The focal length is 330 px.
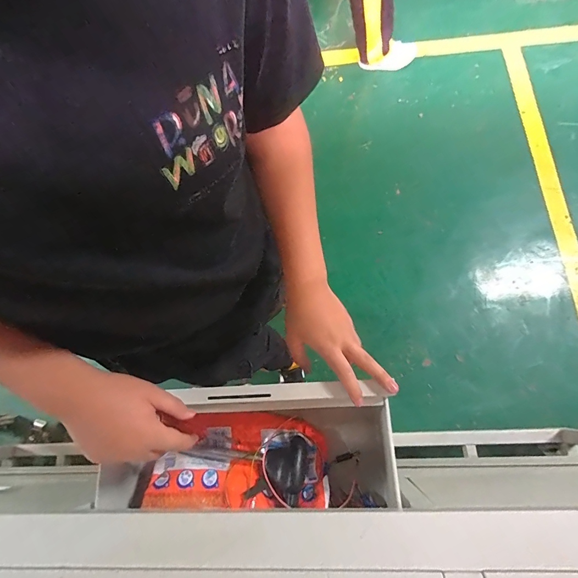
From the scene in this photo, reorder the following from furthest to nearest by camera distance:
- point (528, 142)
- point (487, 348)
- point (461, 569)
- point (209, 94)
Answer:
point (528, 142) → point (487, 348) → point (461, 569) → point (209, 94)

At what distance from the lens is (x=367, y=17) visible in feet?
4.987

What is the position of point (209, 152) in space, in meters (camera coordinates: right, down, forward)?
(-0.062, -0.106, 0.257)

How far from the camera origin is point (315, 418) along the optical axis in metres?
0.519

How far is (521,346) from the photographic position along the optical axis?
1.293m

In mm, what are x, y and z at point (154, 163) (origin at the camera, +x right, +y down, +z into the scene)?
(-94, -88, 231)

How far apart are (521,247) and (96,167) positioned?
1606mm

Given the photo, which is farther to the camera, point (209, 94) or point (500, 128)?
point (500, 128)

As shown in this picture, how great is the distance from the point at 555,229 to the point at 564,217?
0.065 meters

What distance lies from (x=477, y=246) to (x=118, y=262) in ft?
4.836

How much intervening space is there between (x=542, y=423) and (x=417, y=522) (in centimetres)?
114.3

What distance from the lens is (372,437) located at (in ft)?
1.664

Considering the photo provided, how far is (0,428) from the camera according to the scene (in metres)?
1.323

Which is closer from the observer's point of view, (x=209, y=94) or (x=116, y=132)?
(x=116, y=132)

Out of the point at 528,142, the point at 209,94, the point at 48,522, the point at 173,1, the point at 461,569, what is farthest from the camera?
the point at 528,142

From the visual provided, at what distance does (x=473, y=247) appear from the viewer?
1.401 m

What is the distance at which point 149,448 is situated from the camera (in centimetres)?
34.7

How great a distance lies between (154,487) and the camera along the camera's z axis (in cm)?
46.1

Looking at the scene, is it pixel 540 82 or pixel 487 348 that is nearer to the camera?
pixel 487 348

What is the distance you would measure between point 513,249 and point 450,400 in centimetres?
69.0

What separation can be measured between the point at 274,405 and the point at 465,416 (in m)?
1.061

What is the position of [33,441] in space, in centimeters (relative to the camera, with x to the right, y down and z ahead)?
(-100.1, 59.8, 129.7)

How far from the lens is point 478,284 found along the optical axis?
1.373m
